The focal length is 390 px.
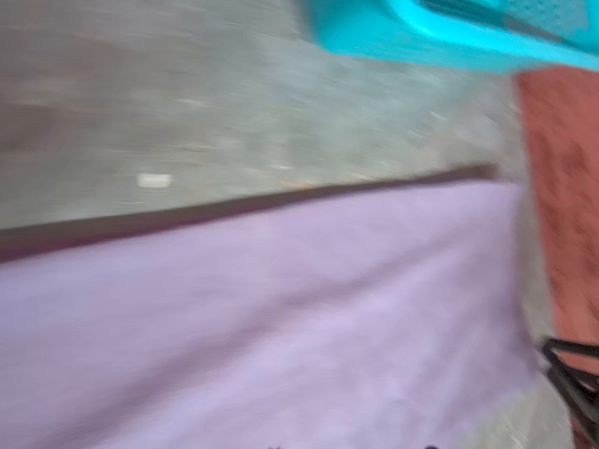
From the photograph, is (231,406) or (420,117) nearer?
(231,406)

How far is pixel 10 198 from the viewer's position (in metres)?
0.192

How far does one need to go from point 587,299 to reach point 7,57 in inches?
25.52

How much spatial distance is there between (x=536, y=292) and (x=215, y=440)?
40.9 cm

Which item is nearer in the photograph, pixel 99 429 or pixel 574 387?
pixel 99 429

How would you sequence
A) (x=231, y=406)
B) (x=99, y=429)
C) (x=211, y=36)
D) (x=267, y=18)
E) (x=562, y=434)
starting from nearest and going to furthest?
(x=99, y=429)
(x=231, y=406)
(x=211, y=36)
(x=267, y=18)
(x=562, y=434)

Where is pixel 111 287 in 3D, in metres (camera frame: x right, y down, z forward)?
(-0.091, 0.030, 0.207)

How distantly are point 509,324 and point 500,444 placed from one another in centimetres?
11.7

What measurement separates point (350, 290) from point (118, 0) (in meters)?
0.213

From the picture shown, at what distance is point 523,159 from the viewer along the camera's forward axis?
1.517 feet

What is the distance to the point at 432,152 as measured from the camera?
36.1 centimetres

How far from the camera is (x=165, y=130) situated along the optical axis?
232 millimetres

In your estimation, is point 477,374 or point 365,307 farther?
point 477,374

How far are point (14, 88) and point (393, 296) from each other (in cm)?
25.8

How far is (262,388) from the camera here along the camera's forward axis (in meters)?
0.241

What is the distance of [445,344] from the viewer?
33.8cm

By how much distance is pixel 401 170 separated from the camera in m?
0.335

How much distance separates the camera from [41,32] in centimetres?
20.7

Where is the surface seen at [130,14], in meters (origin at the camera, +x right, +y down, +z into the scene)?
(-0.088, -0.105, 0.231)

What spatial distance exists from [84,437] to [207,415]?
0.057 metres

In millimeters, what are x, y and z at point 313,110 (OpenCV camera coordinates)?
(12, -76, 290)

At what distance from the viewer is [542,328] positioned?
44.4cm

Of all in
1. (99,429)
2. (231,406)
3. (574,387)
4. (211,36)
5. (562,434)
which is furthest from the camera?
(562,434)
